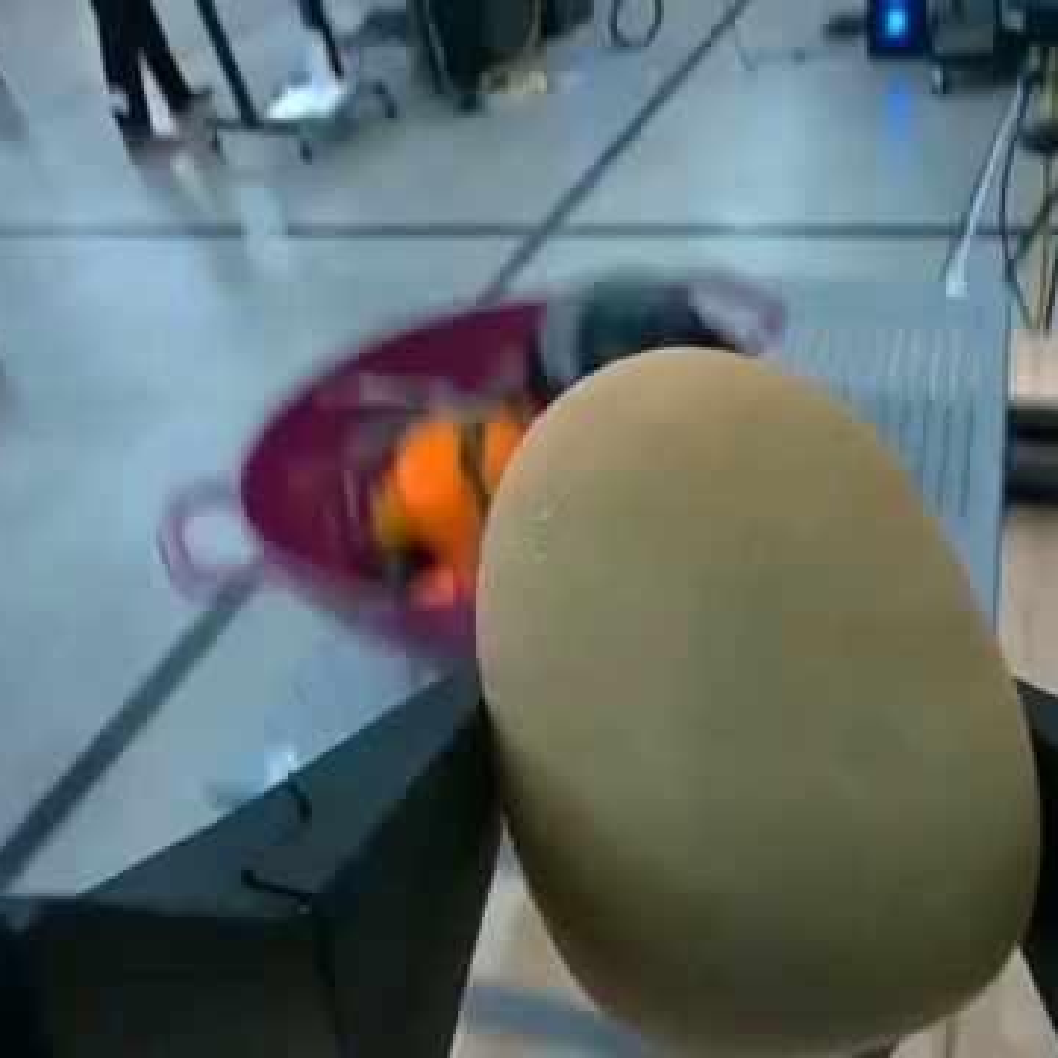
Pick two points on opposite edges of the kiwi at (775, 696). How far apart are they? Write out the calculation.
Physical size ≈ 4.5 cm
Edges: (500, 775), (991, 634)
Size in the image = √((991 - 500)² + (775 - 634)²) = 511 px
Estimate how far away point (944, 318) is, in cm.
41.3
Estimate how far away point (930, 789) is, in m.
0.07
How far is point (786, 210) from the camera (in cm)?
285.6
